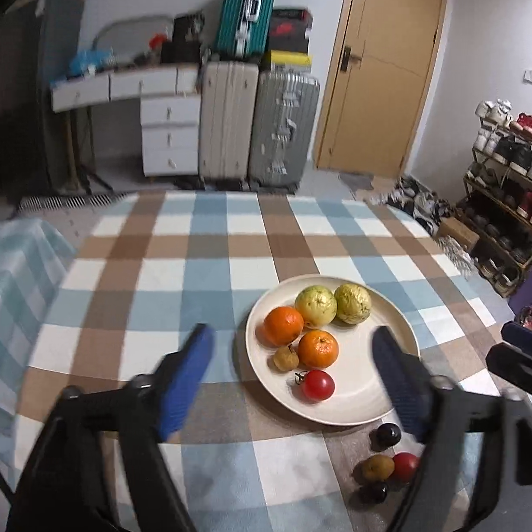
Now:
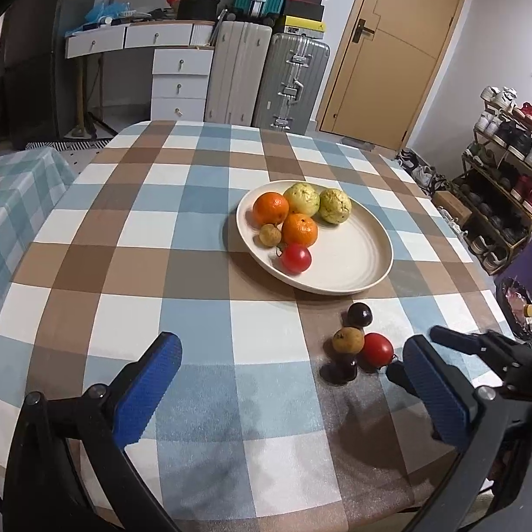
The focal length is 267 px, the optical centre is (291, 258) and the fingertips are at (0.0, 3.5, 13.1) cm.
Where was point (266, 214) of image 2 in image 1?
[279, 335]
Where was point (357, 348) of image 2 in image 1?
[386, 475]
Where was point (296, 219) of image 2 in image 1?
[313, 340]
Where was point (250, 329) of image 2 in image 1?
[277, 469]
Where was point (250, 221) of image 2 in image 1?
[261, 341]
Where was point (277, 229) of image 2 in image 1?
[294, 354]
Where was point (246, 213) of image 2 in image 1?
[256, 331]
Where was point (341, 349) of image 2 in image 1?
[371, 478]
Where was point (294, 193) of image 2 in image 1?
[308, 305]
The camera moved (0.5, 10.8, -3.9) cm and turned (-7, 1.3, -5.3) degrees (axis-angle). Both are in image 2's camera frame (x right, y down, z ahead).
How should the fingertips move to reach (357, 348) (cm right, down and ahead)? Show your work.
In image 1: (386, 475)
Lens distortion: too large to triangulate
Estimated depth ≈ 24.6 cm
Right of the camera ≈ 6.4 cm
Down from the camera ≈ 8.8 cm
Offset = (right, down, depth) − fingertips = (6.4, 8.8, 24.6) − (0.0, 3.5, 13.1) = (6.4, 5.3, 11.5) cm
Between the fingers? no
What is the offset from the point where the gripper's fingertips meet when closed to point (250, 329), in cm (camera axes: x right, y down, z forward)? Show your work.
In image 1: (277, 469)
Lens distortion: too large to triangulate
Estimated depth ≈ 26.1 cm
Right of the camera ≈ -4.2 cm
Down from the camera ≈ 7.2 cm
Offset = (right, down, depth) − fingertips = (-4.2, 7.2, 26.1) − (0.0, 3.5, 13.1) = (-4.2, 3.7, 13.0) cm
Between the fingers? no
